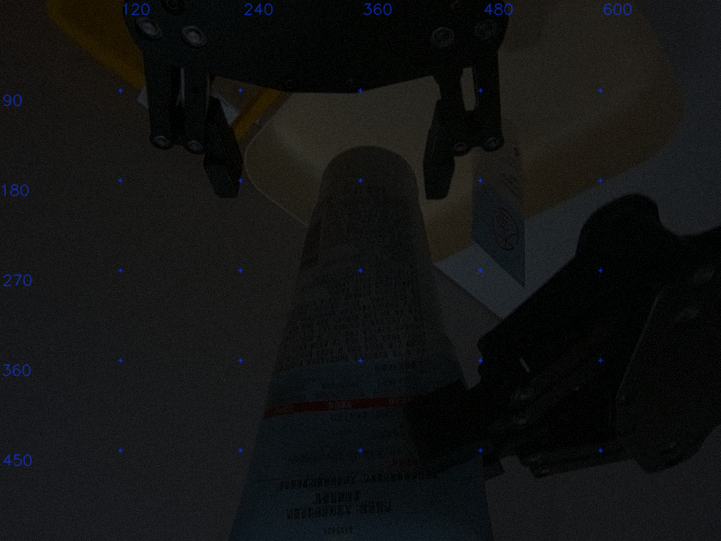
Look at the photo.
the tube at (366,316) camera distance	0.132 m.
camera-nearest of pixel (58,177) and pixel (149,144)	Pixel (58,177).
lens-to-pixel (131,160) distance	0.384 m.
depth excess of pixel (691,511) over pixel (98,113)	0.139 m.
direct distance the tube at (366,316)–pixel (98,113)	0.368 m.
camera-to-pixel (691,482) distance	0.534 m.
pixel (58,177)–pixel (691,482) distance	0.742 m.
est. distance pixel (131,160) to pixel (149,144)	0.027 m.
